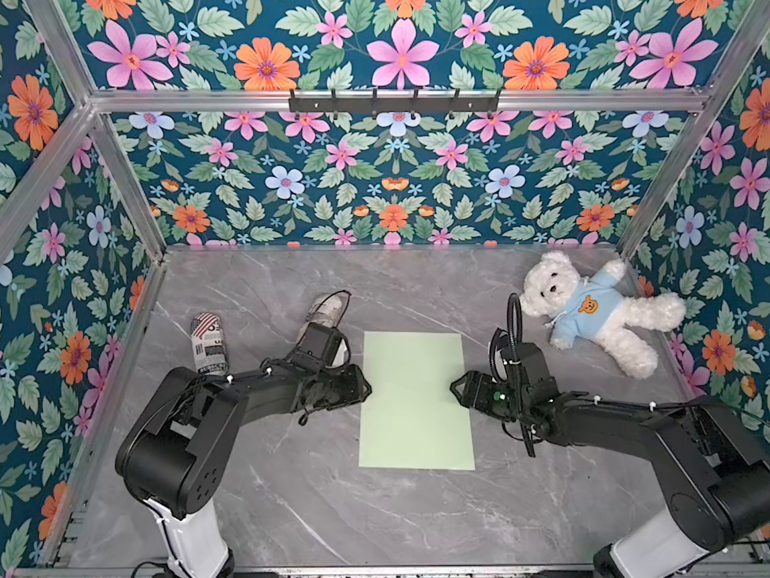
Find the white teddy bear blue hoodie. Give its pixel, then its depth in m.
(575, 304), 1.025 m
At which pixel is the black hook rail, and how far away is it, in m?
(333, 105), 0.936 m
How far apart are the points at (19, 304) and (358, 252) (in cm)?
70.4
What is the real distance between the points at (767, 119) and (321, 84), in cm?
78.3
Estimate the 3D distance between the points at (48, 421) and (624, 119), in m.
1.24
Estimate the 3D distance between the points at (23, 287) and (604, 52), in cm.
109.3
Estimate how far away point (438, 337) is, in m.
1.07
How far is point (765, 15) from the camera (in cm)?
81.8
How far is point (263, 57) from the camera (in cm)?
89.7
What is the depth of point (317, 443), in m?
0.92
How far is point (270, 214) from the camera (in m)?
1.18
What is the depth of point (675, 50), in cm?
89.1
